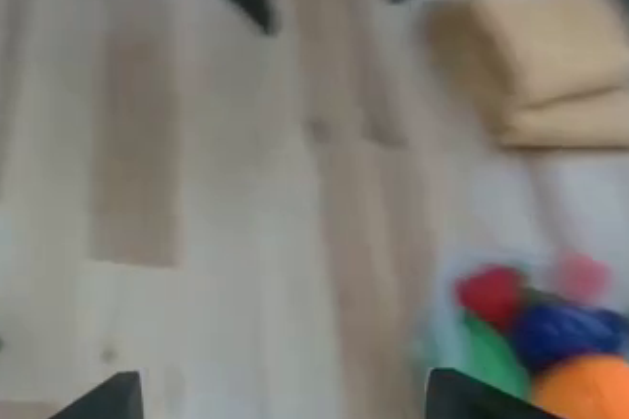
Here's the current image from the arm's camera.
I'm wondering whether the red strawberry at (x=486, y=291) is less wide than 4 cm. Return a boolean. True
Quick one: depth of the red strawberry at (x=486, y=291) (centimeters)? Roughly 31.8 cm.
